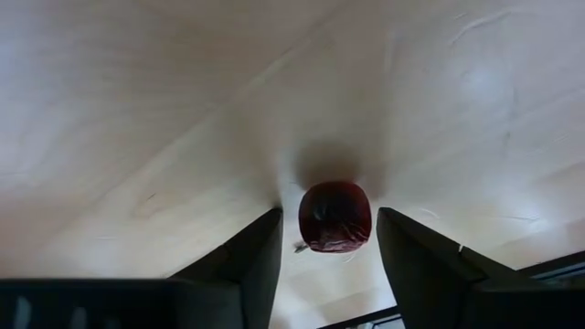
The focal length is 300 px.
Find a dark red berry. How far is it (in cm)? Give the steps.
Location: (334, 217)
Edges: (298, 217), (371, 217)
Size in pixels = 371 - 298 = 73 px
Actual size ~ 2.3 cm
Distance = focal length * actual size / size in pixels = 300 * 2.3 / 73 = 9.5 cm
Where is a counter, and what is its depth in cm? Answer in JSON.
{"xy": [137, 109], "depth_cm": 7.3}
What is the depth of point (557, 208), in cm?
13.3
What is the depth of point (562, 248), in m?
0.17
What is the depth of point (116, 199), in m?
0.09
